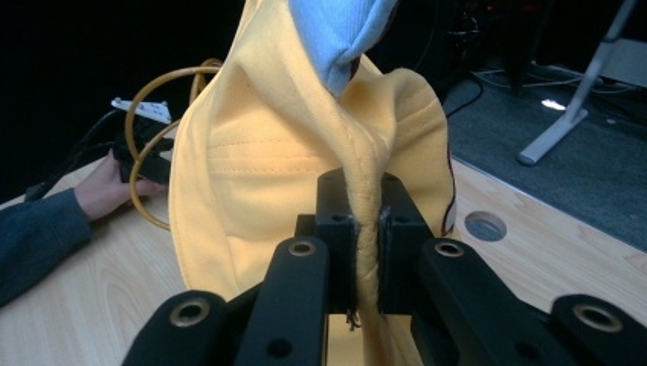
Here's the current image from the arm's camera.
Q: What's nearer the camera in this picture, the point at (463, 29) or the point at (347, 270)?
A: When the point at (463, 29) and the point at (347, 270) are compared by distance to the camera, the closer is the point at (347, 270).
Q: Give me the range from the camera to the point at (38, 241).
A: From the lens, the point at (38, 241) is about 15.7 inches away.
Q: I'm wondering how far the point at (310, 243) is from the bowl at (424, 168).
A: There isn't a bowl in this view.
